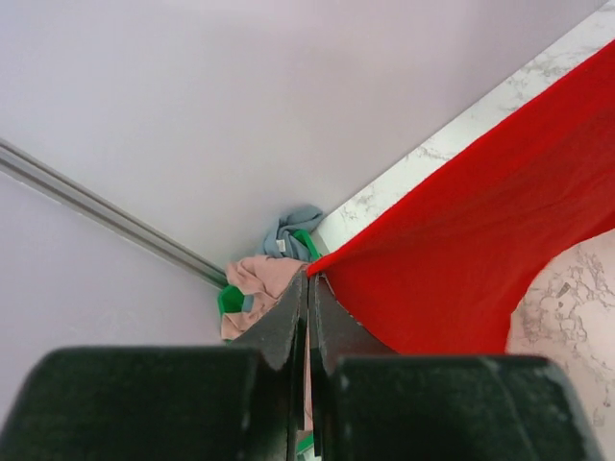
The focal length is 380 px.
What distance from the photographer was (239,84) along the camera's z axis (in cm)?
59.4

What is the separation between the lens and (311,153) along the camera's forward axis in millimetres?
727

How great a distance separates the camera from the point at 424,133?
78.8cm

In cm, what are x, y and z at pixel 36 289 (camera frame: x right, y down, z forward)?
(-34.6, 7.3, 46.8)

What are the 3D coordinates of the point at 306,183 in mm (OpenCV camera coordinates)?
(-14, -97, 770)

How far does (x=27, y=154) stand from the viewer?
0.552 meters

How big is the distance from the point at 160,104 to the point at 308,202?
349mm

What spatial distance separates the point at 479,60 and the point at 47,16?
2.282 feet

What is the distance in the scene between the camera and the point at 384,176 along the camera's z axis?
2.668 ft

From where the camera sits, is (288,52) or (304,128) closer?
(288,52)

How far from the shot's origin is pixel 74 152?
575mm

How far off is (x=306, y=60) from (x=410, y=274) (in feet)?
1.515

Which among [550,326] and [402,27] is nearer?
[550,326]

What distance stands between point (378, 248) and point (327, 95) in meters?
0.494

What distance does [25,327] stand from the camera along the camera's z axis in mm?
426

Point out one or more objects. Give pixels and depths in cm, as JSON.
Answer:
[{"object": "bunched grey-blue t-shirt", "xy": [293, 226], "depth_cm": 78.6}, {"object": "crumpled dusty pink t-shirt", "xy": [259, 280], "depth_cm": 75.4}]

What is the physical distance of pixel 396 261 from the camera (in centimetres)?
25.5

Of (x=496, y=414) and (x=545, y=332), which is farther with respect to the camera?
(x=545, y=332)
